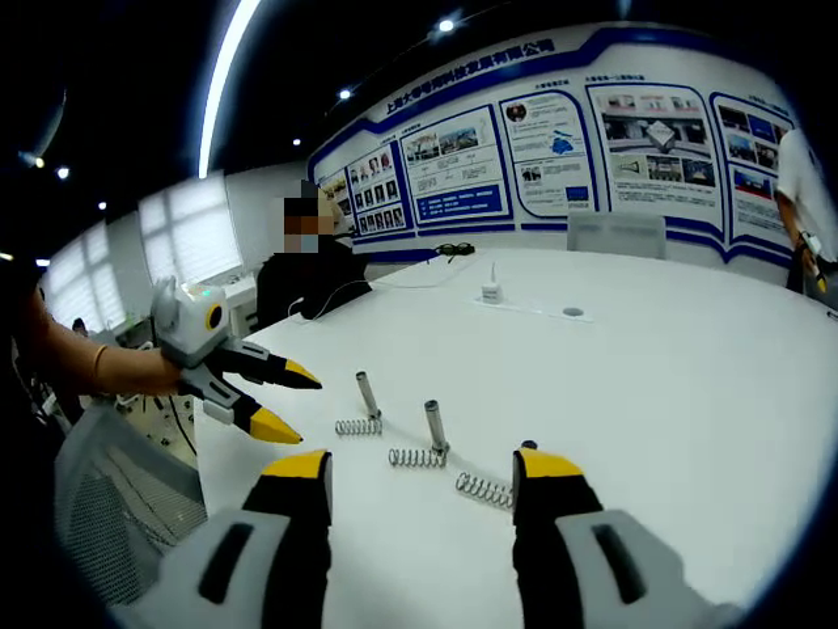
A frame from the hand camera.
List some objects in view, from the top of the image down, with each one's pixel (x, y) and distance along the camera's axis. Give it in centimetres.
grey mesh chair: [625, 233]; 79.5 cm
metal cylindrical pin: [373, 410]; 29.4 cm
metal spring: [358, 427]; 28.4 cm
metal cylindrical pin: [440, 444]; 23.2 cm
metal spring: [397, 457]; 23.2 cm
metal spring: [495, 494]; 18.1 cm

